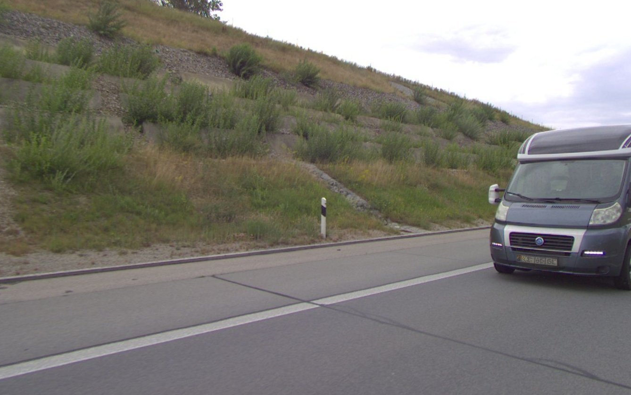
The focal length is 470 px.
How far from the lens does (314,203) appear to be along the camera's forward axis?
15.2 m

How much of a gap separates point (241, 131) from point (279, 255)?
1036 cm

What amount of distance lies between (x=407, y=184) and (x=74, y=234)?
14.6m

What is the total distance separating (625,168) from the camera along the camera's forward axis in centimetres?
872

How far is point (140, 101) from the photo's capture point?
18.2m

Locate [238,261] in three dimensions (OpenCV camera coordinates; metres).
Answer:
(-1.58, 1.24, 9.49)

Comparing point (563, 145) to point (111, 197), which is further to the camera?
point (111, 197)

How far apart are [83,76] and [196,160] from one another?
729cm

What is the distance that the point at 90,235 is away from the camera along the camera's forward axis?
972cm

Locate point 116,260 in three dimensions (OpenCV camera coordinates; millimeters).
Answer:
(-3752, 1147, 8604)

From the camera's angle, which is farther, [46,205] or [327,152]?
[327,152]

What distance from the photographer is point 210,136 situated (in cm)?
1976

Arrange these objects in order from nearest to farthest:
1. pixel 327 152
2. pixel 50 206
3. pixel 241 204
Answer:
1. pixel 50 206
2. pixel 241 204
3. pixel 327 152

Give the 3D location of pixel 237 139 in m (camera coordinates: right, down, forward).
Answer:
(-3.10, -2.22, 18.45)

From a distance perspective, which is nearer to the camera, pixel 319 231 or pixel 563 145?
pixel 563 145

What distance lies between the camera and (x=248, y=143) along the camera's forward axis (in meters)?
19.2

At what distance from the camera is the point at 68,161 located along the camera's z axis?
1166cm

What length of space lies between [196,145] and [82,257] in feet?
32.1

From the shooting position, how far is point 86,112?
1634 cm

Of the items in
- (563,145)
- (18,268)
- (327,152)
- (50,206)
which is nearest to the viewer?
(18,268)

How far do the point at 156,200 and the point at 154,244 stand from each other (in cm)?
243

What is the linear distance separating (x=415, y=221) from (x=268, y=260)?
27.7 ft

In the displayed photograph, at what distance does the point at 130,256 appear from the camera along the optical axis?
902 centimetres
